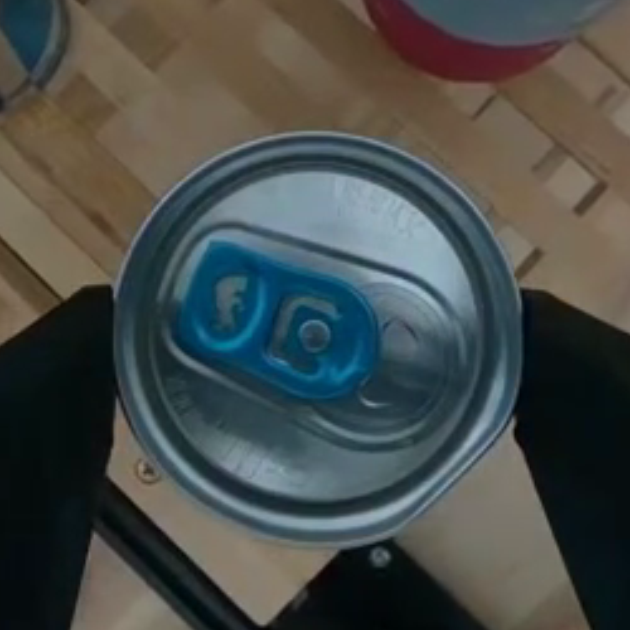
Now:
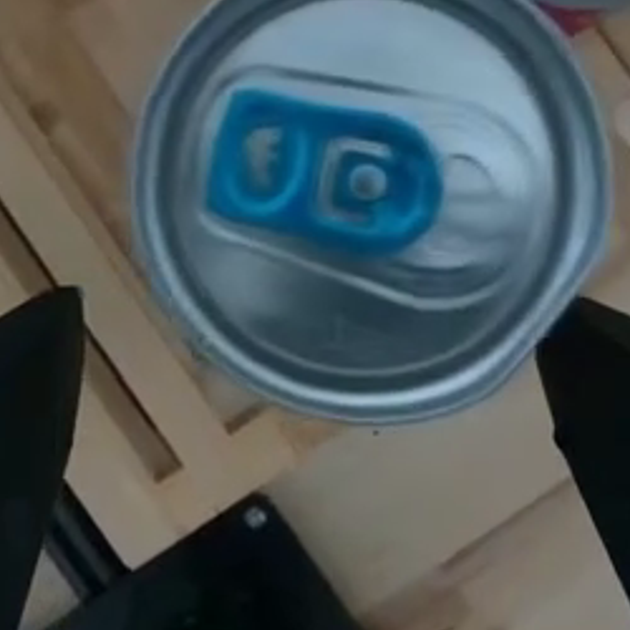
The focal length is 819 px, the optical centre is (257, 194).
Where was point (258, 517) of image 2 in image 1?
[382, 557]
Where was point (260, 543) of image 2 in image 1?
[387, 581]
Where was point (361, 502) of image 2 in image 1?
[480, 521]
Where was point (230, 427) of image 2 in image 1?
hidden
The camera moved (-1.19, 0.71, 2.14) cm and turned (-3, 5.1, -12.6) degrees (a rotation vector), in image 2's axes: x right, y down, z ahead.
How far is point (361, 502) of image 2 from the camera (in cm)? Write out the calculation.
Same point in image 1: (480, 521)
Lens distortion: small
Corrected for the turn = (480, 521) rotated by (3, -5.1, 12.6) degrees = (332, 499)
Parallax in x = 332 - 361 = -29 px
Pixels from centre = 332 - 257 = 75 px
Depth = (focal length * move right - pixels from centre * move ahead) / parallax = (819 * (-1.19) - 75 * 2.14) / (-29) = (-974.61 - 160.5) / (-29) = -1135.11 / (-29) = 39.1 cm
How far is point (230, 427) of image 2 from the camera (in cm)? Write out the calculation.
Same point in image 1: hidden, so can't triangulate
Depth by eye: about 22.9 cm
